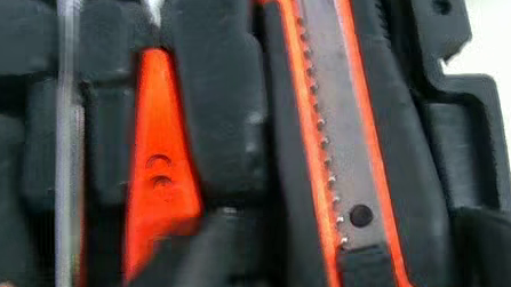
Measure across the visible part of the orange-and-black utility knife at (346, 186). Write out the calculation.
Actual size ≈ 3.5 cm
Edges: (284, 192), (438, 178)
Size in the image = sqrt((438 - 284)^2 + (192 - 178)^2) = 155 px
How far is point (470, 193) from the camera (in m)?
0.10
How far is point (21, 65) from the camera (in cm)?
9.8
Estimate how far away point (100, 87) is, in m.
0.10
